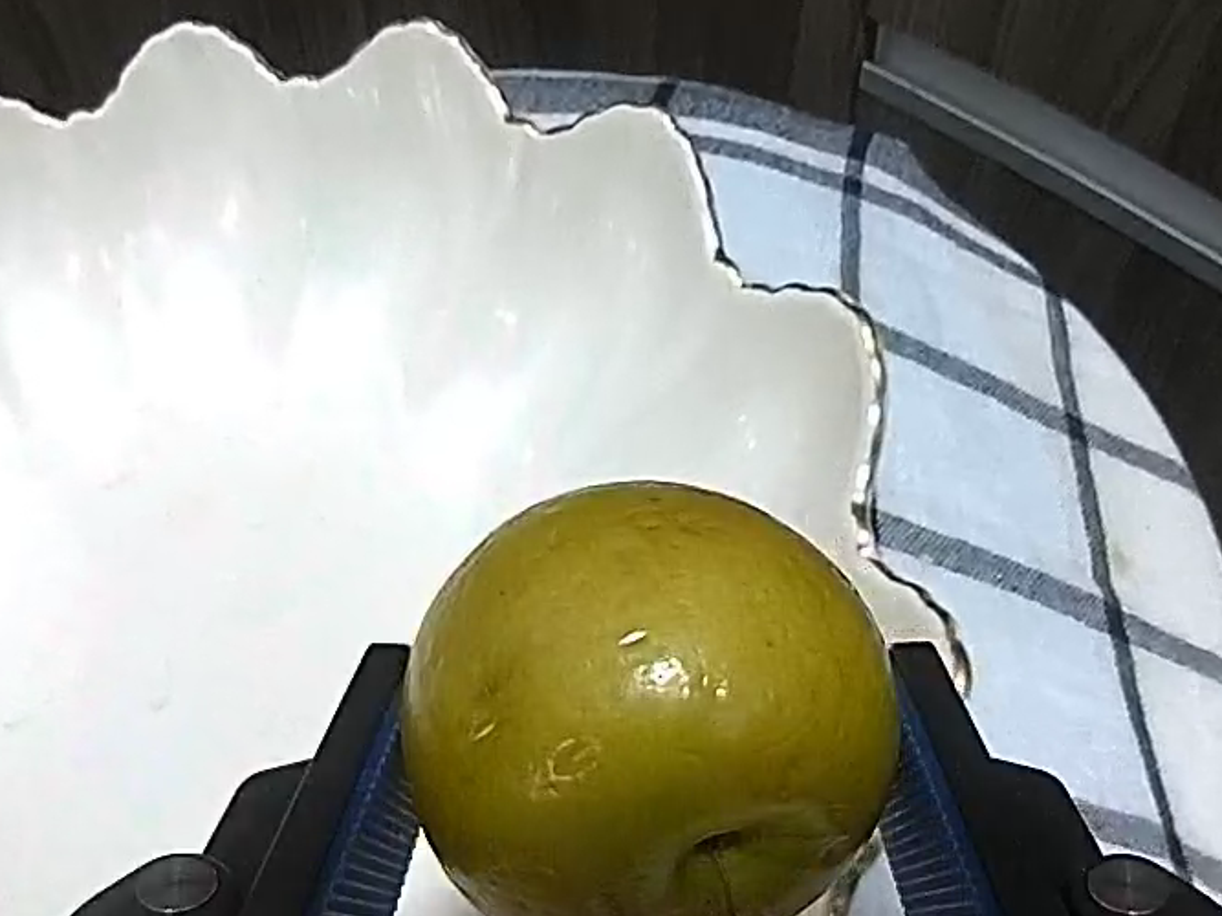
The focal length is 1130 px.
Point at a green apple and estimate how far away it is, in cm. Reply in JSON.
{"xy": [647, 686], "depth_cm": 8.5}
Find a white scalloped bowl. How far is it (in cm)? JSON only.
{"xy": [37, 512], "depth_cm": 24.0}
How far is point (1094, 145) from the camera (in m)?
0.407
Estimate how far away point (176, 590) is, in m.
0.229
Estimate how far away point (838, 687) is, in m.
0.090
